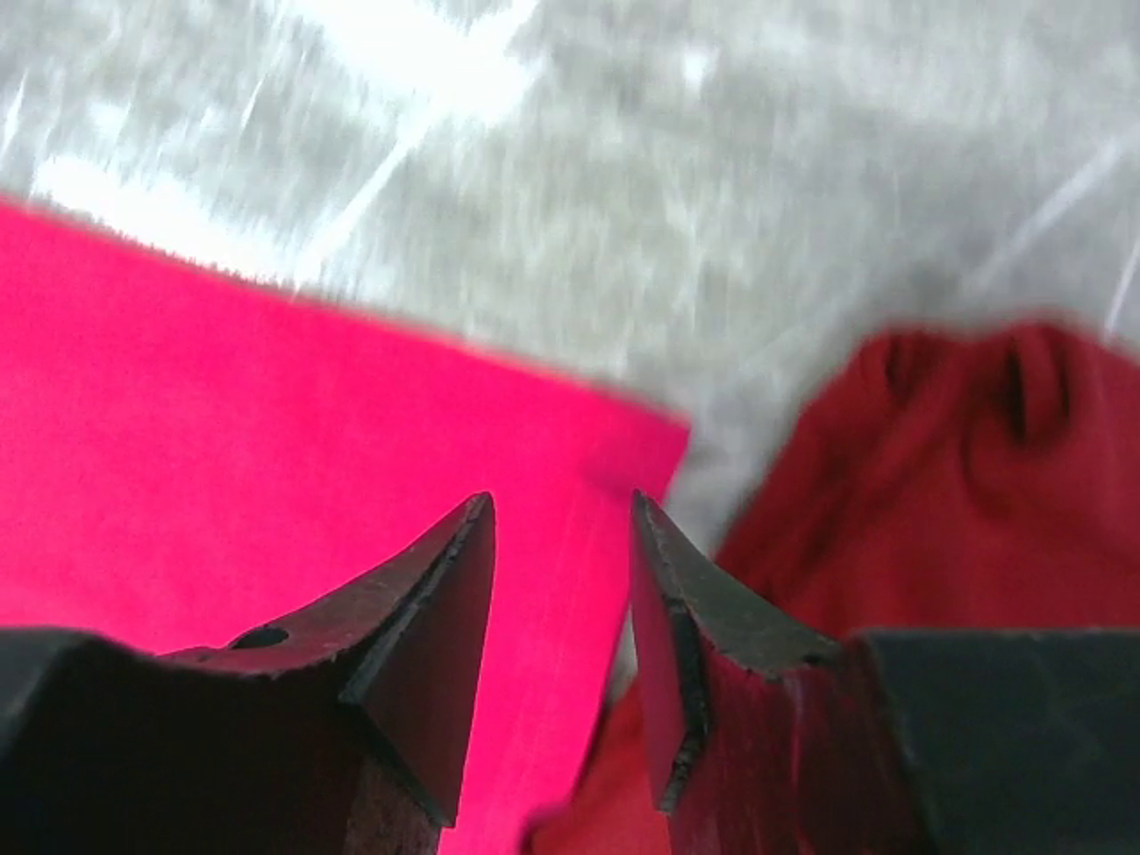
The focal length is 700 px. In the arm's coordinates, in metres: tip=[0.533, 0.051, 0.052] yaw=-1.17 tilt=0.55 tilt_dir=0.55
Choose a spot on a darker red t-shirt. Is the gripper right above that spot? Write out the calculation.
Darker red t-shirt: pixel (927, 464)
Spot straight below the gripper: (576, 455)
Offset right in the picture ≈ 0.076 m
Offset up in the picture ≈ 0.010 m
Picture right, in the arm's axes = (cos(yaw), sin(yaw)) = (cos(-1.17), sin(-1.17)) = (0.390, -0.921)
Picture up, in the arm's axes = (-sin(yaw), cos(yaw)) = (0.921, 0.390)
Move = offset right * picture right + offset up * picture up = 0.076 * (0.390, -0.921) + 0.010 * (0.921, 0.390) = (0.039, -0.066) m
New position = tip + move = (0.533, 0.051) + (0.039, -0.066) = (0.572, -0.015) m
Length of the move = sqrt(0.039^2 + (-0.066)^2) = 0.077 m
Lined up (within 0.02 m)? 0.077 >= 0.02, so no
